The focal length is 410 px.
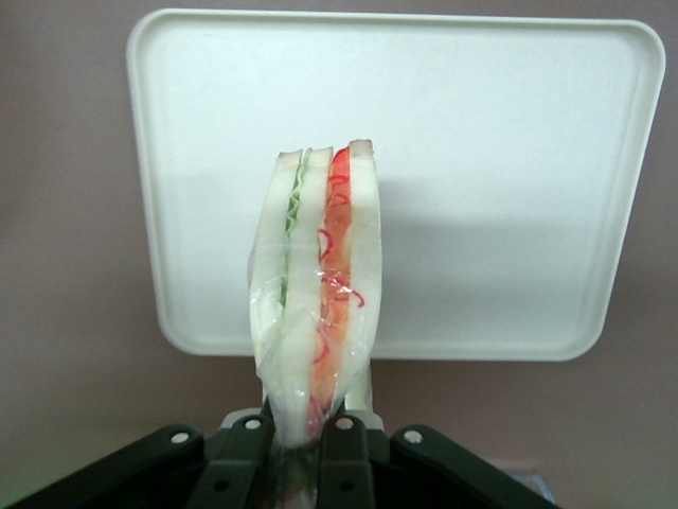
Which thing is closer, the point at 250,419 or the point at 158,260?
the point at 250,419

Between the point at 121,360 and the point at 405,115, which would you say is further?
the point at 121,360

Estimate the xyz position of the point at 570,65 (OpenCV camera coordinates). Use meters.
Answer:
(0.164, -0.140, 0.294)

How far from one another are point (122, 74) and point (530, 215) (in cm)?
32.9

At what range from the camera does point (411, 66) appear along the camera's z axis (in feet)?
0.967

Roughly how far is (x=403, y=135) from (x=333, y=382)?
23.1 centimetres

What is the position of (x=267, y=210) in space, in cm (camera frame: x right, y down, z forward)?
(-3.1, -2.0, 17.0)

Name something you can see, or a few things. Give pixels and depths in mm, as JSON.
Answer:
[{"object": "sandwich", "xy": [318, 286], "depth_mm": 143}]

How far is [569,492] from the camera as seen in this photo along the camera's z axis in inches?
16.48

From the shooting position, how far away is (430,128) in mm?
308

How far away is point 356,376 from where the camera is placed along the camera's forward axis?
0.130 m

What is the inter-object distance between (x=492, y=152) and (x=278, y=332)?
248 millimetres

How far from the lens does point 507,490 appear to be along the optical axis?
9.0cm

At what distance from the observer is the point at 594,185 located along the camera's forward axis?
0.320 meters

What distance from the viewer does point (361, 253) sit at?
0.150 metres

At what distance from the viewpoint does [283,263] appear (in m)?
0.151

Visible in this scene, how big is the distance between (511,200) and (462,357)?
14.4 centimetres

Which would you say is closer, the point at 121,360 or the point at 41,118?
the point at 41,118
